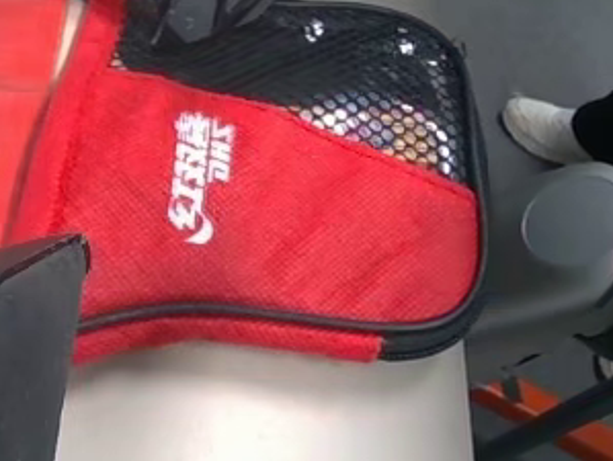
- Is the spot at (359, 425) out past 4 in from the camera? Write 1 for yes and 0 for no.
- 1
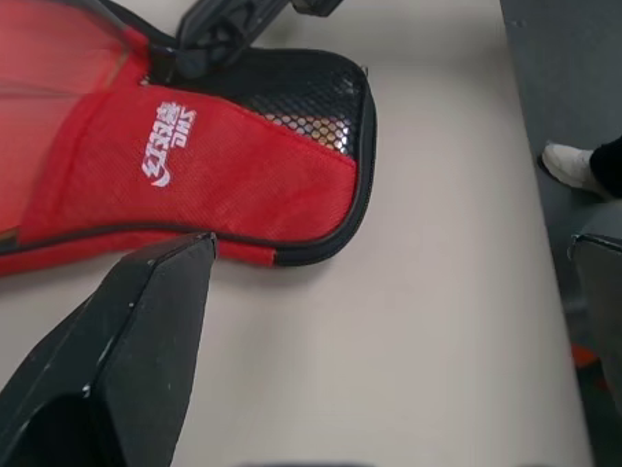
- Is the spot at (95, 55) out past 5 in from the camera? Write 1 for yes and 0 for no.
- 1
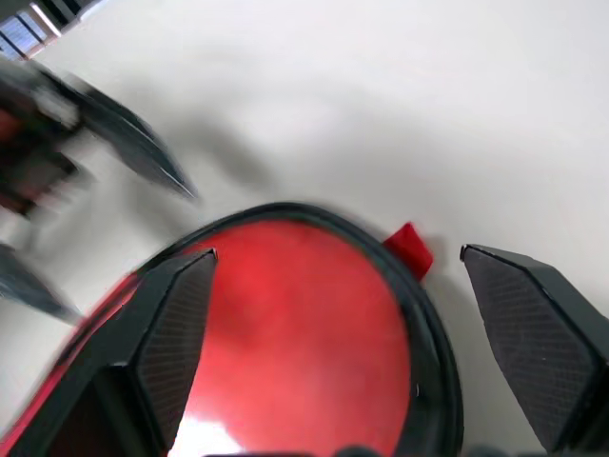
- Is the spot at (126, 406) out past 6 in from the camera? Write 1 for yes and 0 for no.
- 0
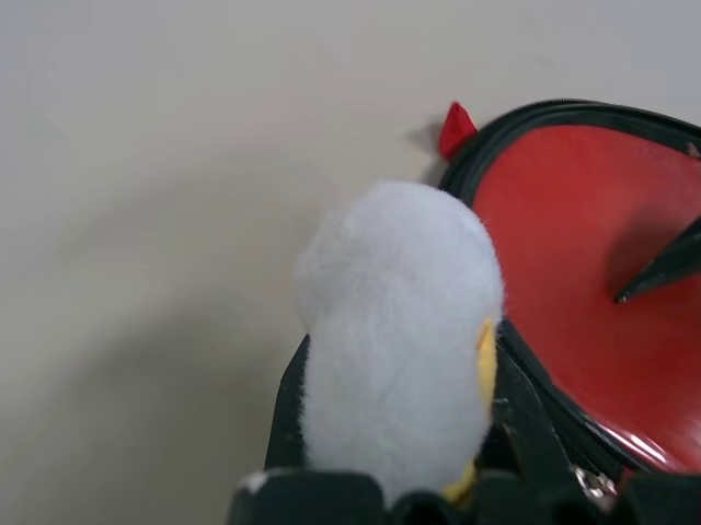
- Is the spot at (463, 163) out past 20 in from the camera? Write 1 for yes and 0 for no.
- 0
